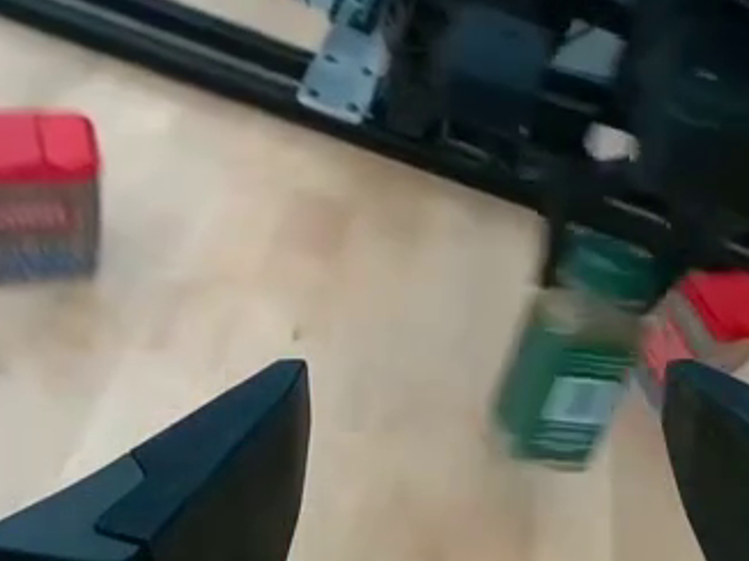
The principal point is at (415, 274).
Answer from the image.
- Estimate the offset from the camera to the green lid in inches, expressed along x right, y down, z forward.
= 3.2, -0.1, 12.2
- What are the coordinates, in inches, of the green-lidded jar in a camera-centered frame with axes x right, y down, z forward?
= 2.7, 1.0, 12.4
